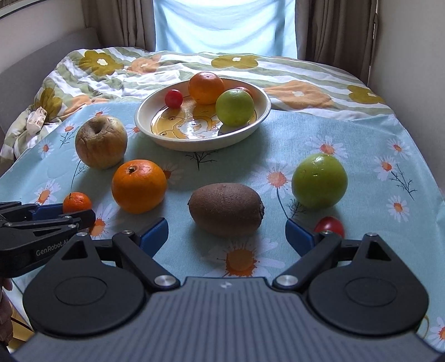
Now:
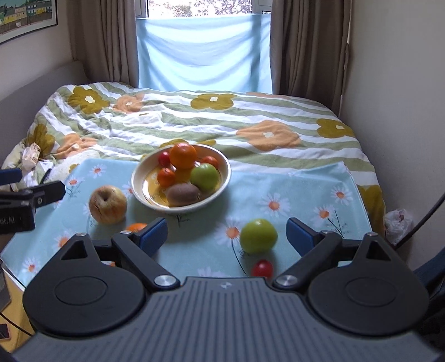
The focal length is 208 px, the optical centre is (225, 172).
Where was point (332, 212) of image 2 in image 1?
[395, 166]
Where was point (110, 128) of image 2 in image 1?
[122, 88]
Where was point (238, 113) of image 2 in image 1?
[263, 73]
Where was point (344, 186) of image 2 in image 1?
[399, 139]
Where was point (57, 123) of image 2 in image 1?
[66, 86]
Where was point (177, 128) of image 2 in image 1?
hidden
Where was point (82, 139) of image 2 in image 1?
[91, 100]
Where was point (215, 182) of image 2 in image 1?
[249, 113]
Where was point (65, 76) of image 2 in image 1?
[77, 43]
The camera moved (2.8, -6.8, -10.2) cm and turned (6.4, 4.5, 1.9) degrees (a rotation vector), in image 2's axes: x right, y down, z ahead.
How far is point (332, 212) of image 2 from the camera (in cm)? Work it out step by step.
Match in image 1: (395, 166)
Lens distortion: too large to triangulate
Estimated depth: about 35.4 cm
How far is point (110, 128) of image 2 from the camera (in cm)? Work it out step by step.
Match in image 1: (122, 88)
Lens distortion: too large to triangulate
Estimated depth: about 102.5 cm
